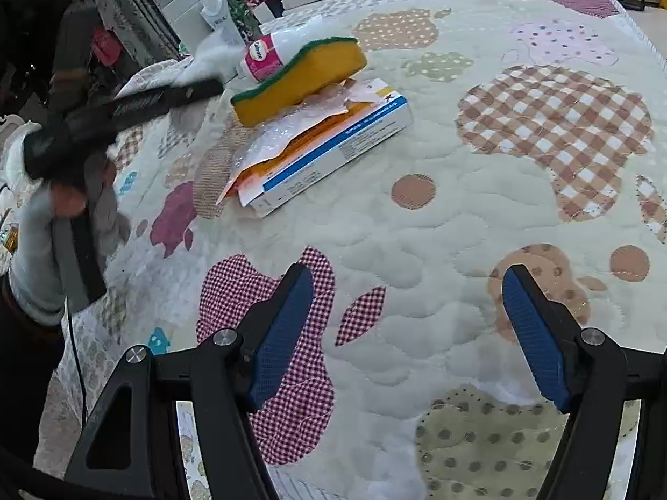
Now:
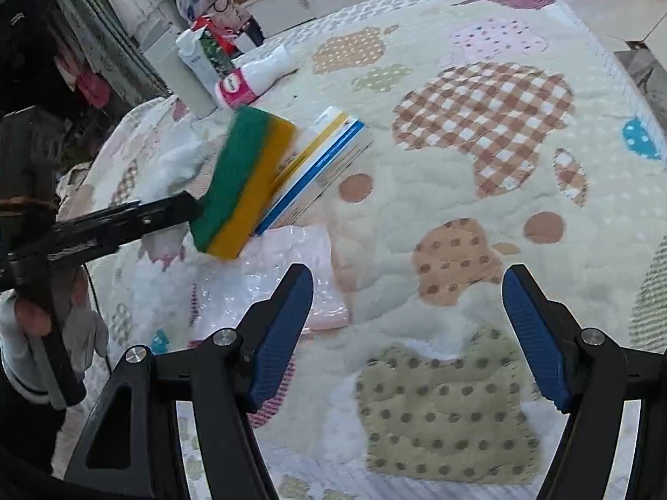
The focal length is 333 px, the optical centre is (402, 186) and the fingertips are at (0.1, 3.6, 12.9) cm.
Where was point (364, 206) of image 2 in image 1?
[425, 214]
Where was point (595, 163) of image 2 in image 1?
out of view
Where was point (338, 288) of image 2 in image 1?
[395, 311]
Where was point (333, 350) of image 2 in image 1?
[388, 387]
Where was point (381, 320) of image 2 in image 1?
[448, 355]
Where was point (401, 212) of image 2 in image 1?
[470, 227]
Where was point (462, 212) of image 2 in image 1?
[543, 236]
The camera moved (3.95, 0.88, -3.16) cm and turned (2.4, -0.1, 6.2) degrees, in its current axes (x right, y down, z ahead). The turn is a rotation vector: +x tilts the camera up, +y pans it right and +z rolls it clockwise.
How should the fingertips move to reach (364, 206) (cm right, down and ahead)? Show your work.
Same point in image 1: (425, 214)
Lens distortion: small
Corrected for the turn = (425, 214) rotated by (-2.4, 0.1, -6.2) degrees = (429, 225)
Parallax in x = 429 - 364 = 65 px
Pixels from centre = 429 - 402 = 27 px
Depth = (focal length * move right - pixels from centre * move ahead) / parallax = (333 * 3.95 - 27 * (-3.16)) / 65 = (1315.35 - (-85.32)) / 65 = 1400.67 / 65 = 21.5 cm
Right of the camera = (x - centre x) * depth / focal length = (364 - 402) * 21.5 / 333 = -2.5 cm
Down from the camera = (y - centre y) * depth / focal length = (206 - 186) * 21.5 / 333 = 1.3 cm
From the fingertips = (right, down, depth) - fingertips = (-2.5, 1.3, 21.5) - (0.1, 3.6, 12.9) = (-2.6, -2.3, 8.6) cm
Would the fingertips close on that exact spot? no
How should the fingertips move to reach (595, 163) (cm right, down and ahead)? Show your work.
Same point in image 1: out of view, so can't triangulate
Estimated depth: about 16.9 cm
Right of the camera: about 11.1 cm
Down from the camera: about -1.3 cm
From the fingertips = (right, down, depth) - fingertips = (11.1, -1.3, 16.9) - (0.1, 3.6, 12.9) = (11.0, -4.9, 4.0) cm
Would the fingertips close on that exact spot? no
